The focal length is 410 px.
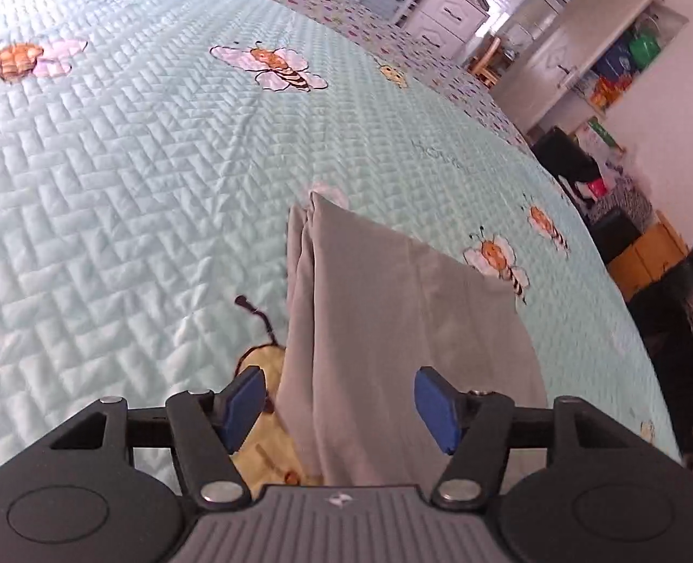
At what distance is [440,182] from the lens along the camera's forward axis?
1.753 ft

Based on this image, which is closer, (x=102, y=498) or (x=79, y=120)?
(x=102, y=498)

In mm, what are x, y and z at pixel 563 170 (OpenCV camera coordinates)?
(1131, -573, 1834)

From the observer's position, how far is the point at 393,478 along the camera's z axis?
0.600ft

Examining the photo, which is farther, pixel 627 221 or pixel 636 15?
pixel 636 15

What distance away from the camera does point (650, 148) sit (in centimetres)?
177.4

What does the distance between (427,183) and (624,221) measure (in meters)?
1.277

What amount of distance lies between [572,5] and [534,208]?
3086 millimetres

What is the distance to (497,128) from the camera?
111.8 cm

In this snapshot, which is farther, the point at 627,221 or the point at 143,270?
the point at 627,221

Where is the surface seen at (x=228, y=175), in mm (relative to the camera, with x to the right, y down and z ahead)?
(-92, -83, 300)

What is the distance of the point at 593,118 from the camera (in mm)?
2056

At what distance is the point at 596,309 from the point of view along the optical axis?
62.2cm

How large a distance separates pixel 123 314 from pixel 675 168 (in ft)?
8.084

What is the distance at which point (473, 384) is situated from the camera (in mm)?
275

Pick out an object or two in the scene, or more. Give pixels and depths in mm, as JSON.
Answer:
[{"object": "folded grey garment", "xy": [400, 321], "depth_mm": 277}, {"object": "mint quilted bedspread", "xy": [102, 180], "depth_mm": 226}]

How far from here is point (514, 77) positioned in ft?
9.383

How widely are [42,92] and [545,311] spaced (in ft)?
1.976
